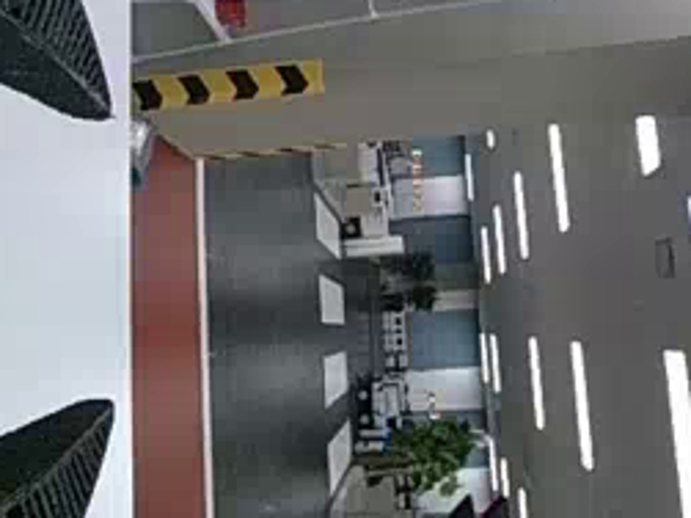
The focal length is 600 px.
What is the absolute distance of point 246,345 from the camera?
392.4 cm

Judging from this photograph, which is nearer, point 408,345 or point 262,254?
point 262,254

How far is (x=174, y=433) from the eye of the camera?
273.9 cm

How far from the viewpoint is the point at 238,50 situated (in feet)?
7.28

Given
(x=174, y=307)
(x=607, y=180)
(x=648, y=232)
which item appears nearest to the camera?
(x=174, y=307)

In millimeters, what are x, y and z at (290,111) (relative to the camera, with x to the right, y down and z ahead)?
(-227, -605, 2456)

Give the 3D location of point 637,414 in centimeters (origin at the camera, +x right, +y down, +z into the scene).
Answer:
(224.3, 119.9, 458.3)

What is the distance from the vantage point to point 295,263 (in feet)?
18.67

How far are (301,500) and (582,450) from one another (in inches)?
117.64

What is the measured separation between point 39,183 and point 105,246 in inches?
4.15

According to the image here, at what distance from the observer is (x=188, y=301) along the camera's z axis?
3008 mm

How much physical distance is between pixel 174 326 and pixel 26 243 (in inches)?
96.53

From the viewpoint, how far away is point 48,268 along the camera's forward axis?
0.47 m

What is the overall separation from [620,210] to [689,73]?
8.287 ft

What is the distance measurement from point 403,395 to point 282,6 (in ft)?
26.94

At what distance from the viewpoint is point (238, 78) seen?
2228 mm

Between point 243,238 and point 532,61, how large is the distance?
2.41 m

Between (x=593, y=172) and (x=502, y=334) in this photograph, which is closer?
(x=593, y=172)

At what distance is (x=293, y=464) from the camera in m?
4.93

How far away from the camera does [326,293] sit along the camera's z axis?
7.26 meters

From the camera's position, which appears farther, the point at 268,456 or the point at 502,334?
the point at 502,334

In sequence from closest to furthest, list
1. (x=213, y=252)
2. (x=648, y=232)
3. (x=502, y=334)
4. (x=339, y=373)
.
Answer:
1. (x=213, y=252)
2. (x=648, y=232)
3. (x=339, y=373)
4. (x=502, y=334)

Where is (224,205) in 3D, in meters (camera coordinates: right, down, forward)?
(-0.751, -0.331, 3.699)
